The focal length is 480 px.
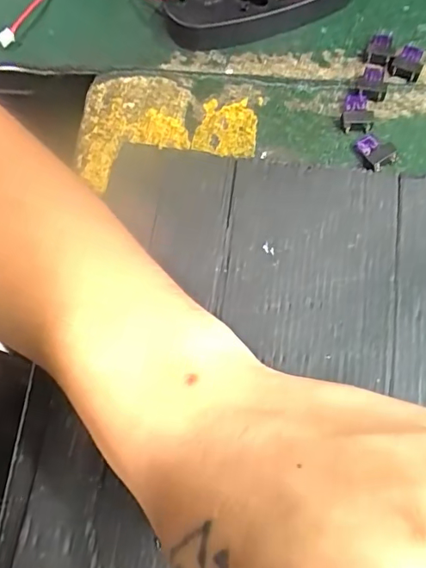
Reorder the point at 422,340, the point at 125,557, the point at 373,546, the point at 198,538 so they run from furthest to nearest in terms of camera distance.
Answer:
the point at 422,340 → the point at 125,557 → the point at 198,538 → the point at 373,546

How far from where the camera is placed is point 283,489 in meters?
0.113

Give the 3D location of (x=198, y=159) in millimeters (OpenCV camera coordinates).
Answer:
(-7, -64, 255)

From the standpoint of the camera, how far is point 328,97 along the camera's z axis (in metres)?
0.270

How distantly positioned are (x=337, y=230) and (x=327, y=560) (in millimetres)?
164

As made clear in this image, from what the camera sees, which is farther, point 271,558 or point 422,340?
point 422,340

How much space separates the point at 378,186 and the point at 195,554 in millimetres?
194

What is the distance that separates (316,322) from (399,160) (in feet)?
0.322

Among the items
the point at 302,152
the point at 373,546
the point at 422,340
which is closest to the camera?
the point at 373,546

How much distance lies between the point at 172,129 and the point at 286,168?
0.066m

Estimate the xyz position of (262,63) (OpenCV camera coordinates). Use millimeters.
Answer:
(29, -125, 282)

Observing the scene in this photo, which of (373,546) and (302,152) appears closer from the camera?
(373,546)

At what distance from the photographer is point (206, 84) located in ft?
0.907

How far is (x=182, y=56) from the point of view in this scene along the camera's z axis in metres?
0.284

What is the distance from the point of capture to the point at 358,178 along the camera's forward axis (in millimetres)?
246

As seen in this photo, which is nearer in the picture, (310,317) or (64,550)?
(64,550)

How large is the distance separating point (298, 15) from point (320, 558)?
284 millimetres

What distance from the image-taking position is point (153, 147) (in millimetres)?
259

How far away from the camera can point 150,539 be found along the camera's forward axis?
19.0 centimetres

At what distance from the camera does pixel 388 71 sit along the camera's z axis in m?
0.270

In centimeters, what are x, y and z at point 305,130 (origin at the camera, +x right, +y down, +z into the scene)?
(5.0, -8.2, 26.3)

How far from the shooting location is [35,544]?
192mm

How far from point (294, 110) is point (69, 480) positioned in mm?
216
